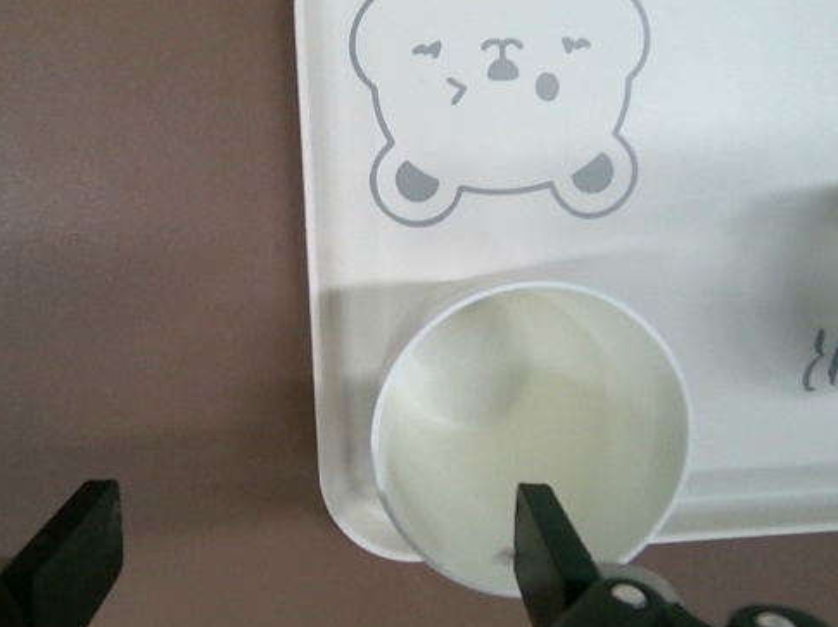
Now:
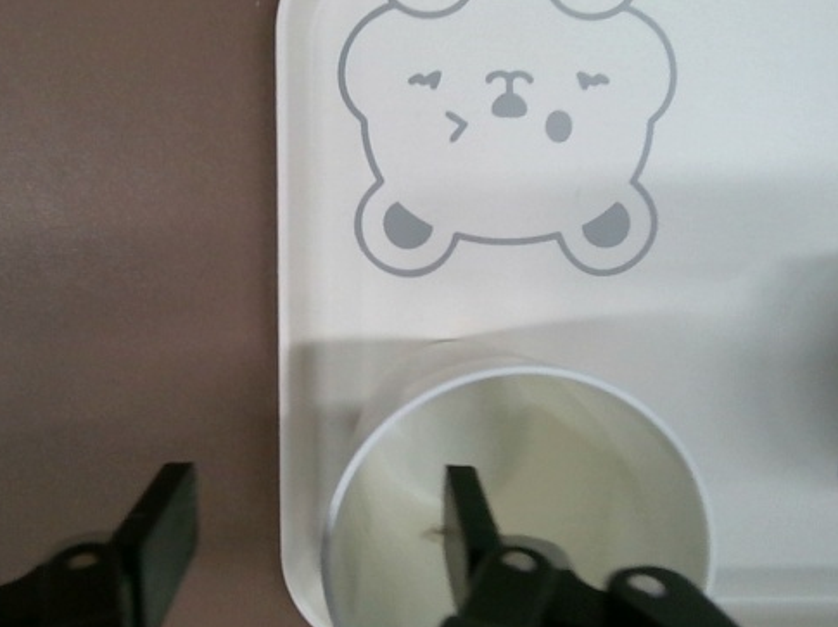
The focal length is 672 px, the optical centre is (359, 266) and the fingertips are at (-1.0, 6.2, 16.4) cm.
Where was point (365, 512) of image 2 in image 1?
[392, 432]
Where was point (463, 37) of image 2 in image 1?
[460, 10]
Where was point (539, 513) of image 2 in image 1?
[544, 430]
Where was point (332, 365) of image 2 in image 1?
[356, 308]
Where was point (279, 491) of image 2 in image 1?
[314, 421]
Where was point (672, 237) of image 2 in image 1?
[652, 181]
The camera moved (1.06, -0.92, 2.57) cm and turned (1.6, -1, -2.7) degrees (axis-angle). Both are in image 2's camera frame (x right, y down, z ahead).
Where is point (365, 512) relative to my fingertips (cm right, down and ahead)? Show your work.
In image 1: (392, 432)
Lens distortion: small
Corrected for the turn = (392, 432) rotated by (-1.6, 1, 2.7) degrees = (396, 454)
Parallax in y = 454 - 512 = -58 px
Pixels from centre = 454 - 266 = 188 px
Depth = (focal length * move down - pixels from centre * move ahead) / parallax = (672 * (-0.92) - 188 * 2.57) / (-58) = (-618.24 - 483.16) / (-58) = -1101.4 / (-58) = 19.0 cm
Right of the camera = (x - centre x) * depth / focal length = (365 - 359) * 19.0 / 672 = 0.2 cm
Down from the camera = (y - centre y) * depth / focal length = (512 - 266) * 19.0 / 672 = 7.0 cm
Offset = (right, down, depth) - fingertips = (0.2, 7.0, 19.0) - (-1.0, 6.2, 16.4) = (1.2, 0.8, 2.6) cm
Between the fingers? no
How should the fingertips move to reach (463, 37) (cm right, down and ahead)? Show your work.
In image 1: (460, 10)
Lens distortion: small
Corrected for the turn = (460, 10) rotated by (-1.6, 1, 2.7) degrees = (482, 36)
Parallax in x = 482 - 463 = 19 px
Pixels from centre = 482 - 359 = 123 px
Depth = (focal length * move right - pixels from centre * move ahead) / parallax = (672 * 1.06 - 123 * 2.57) / 19 = (712.32 - 316.11) / 19 = 396.21 / 19 = 20.9 cm
Right of the camera = (x - centre x) * depth / focal length = (463 - 359) * 20.9 / 672 = 3.2 cm
Down from the camera = (y - centre y) * depth / focal length = (37 - 266) * 20.9 / 672 = -7.1 cm
Offset = (right, down, depth) - fingertips = (3.2, -7.1, 20.9) - (-1.0, 6.2, 16.4) = (4.2, -13.3, 4.5) cm
Between the fingers? no
